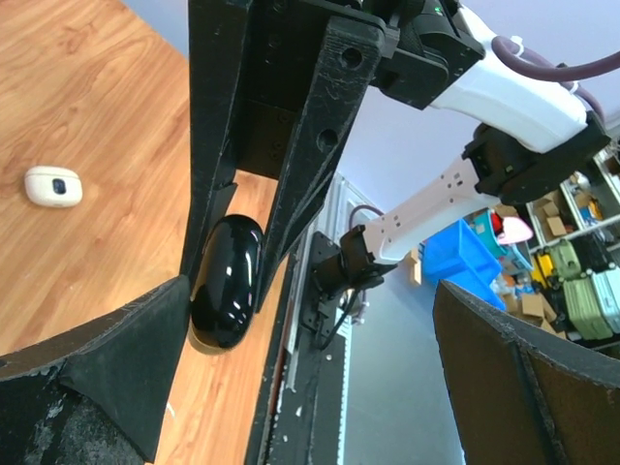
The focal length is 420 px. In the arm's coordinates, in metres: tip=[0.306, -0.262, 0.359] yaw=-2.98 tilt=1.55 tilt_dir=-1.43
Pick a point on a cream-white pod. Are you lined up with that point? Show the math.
Cream-white pod: pixel (52, 187)
Going straight down, the gripper lands at: (41, 438)
Offset right in the picture: about -0.079 m (as if seen from straight overhead; perspective puts the point's pixel right of the landing spot)
Offset up in the picture: about 0.231 m
Picture right, in the arm's axes = (cos(yaw), sin(yaw)) = (cos(-2.98), sin(-2.98)) = (-0.987, -0.161)
Picture up, in the arm's axes = (-sin(yaw), cos(yaw)) = (0.161, -0.987)
Move = offset right * picture right + offset up * picture up = -0.079 * (-0.987, -0.161) + 0.231 * (0.161, -0.987) = (0.115, -0.215) m
New position = tip + move = (0.306, -0.262) + (0.115, -0.215) = (0.421, -0.477) m
Length of the move = sqrt(0.115^2 + (-0.215)^2) = 0.244 m
Lined up (within 0.02 m)? 0.244 >= 0.02, so no
